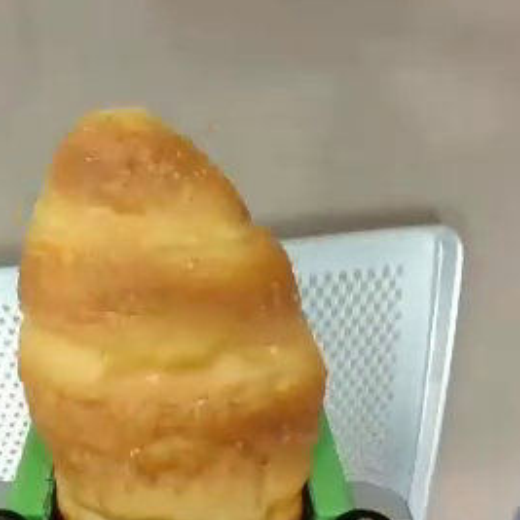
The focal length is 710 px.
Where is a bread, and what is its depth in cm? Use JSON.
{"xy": [170, 367], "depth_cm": 10.2}
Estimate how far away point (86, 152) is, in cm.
11.0
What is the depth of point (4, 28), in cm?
30.9
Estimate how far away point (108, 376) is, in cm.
10.3
